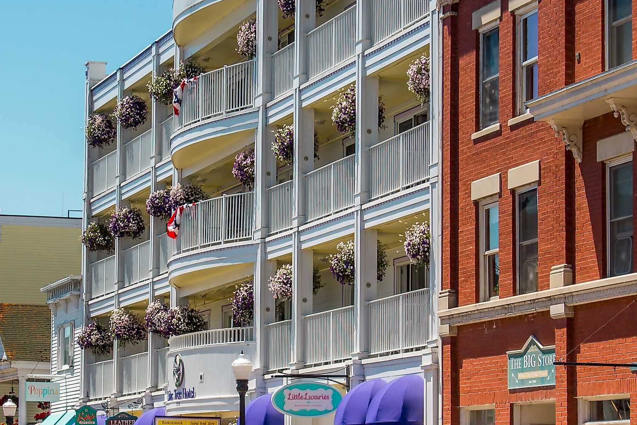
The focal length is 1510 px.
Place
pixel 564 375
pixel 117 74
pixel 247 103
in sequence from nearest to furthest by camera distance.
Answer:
pixel 564 375
pixel 247 103
pixel 117 74

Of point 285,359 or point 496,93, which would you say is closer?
point 496,93

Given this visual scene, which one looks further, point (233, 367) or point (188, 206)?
point (188, 206)

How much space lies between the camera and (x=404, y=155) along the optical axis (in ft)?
93.8

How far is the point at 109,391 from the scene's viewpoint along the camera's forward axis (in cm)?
4277

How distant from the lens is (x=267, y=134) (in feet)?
113

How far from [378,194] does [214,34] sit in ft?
32.2

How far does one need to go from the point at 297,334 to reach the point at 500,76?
8951mm

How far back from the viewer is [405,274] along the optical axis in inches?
1198

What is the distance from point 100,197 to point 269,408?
49.8ft

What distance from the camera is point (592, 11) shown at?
75.5 ft

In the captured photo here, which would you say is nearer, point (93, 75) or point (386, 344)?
point (386, 344)

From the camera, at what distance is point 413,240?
2734cm

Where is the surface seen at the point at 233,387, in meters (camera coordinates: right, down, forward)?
(-1.90, 3.94, 33.80)

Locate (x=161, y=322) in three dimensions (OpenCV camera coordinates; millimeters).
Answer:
(-3961, 2779, 37813)

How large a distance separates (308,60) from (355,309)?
6.20 meters

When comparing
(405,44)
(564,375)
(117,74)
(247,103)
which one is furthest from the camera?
(117,74)

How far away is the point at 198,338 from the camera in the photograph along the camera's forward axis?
36.3 metres

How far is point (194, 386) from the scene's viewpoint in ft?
116

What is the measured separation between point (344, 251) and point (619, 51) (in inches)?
358

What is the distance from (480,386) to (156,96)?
17104mm

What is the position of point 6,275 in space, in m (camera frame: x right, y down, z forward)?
(-12.17, 2.46, 58.35)

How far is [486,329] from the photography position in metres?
25.1
